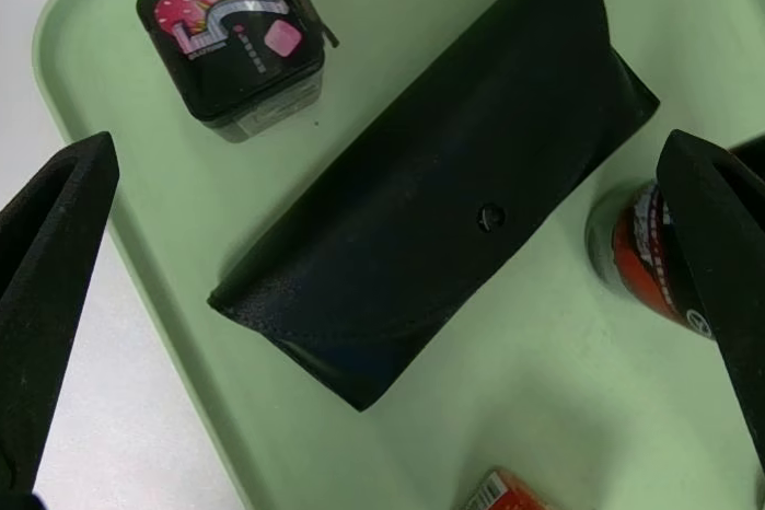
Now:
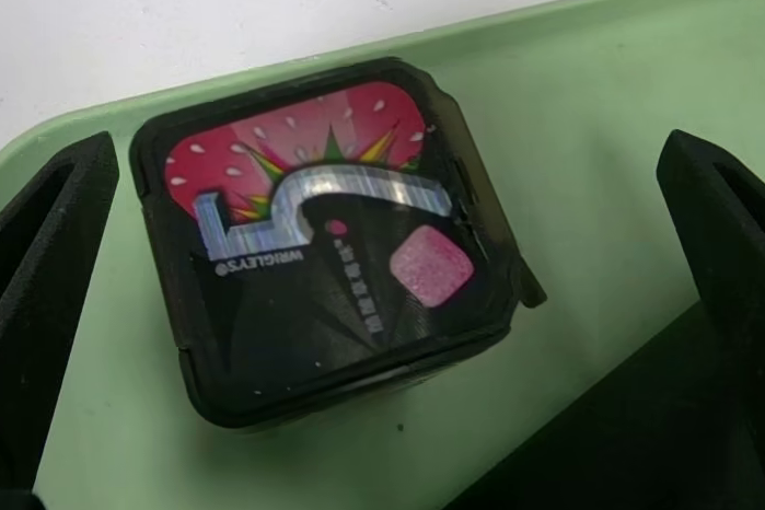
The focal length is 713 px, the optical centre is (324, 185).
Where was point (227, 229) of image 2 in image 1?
[189, 38]
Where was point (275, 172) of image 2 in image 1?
[205, 7]
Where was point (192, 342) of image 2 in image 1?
[186, 90]
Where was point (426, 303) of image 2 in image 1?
[282, 55]
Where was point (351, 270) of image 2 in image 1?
[248, 47]
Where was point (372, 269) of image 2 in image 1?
[257, 44]
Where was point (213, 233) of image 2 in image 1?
[184, 41]
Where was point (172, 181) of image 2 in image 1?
[160, 20]
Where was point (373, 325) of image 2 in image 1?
[261, 69]
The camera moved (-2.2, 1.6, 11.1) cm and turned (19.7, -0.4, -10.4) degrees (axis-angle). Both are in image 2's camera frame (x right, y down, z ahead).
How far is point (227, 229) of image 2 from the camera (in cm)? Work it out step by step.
In image 1: (189, 38)
Lens distortion: small
With the camera's turn undone = (189, 38) rotated by (-19.7, 0.4, 10.4) degrees = (202, 263)
Shift in y = 263 - 229 = 34 px
Pixels from centre = 263 - 185 = 78 px
Depth = (focal length * move down - pixels from centre * move ahead) / shift = (713 * 1.6 - 78 * 11.1) / 34 = (1140.8 - 865.8) / 34 = 275 / 34 = 8.1 cm
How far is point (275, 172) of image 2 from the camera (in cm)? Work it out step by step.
In image 1: (205, 7)
Lens distortion: small
With the camera's turn undone = (205, 7) rotated by (-19.7, 0.4, 10.4) degrees = (225, 237)
Shift in y = 237 - 172 = 65 px
Pixels from centre = 237 - 185 = 52 px
Depth = (focal length * move down - pixels from centre * move ahead) / shift = (713 * 1.6 - 52 * 11.1) / 65 = (1140.8 - 577.2) / 65 = 563.6 / 65 = 8.7 cm
